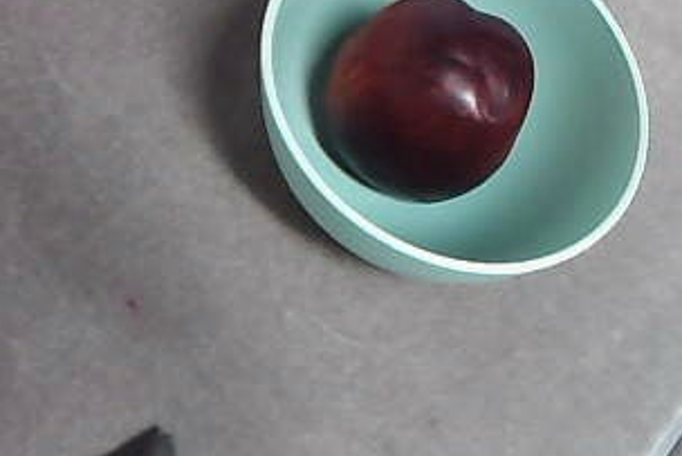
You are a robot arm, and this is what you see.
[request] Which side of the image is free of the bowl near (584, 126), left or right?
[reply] Left
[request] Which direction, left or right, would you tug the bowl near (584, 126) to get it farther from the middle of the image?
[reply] Right
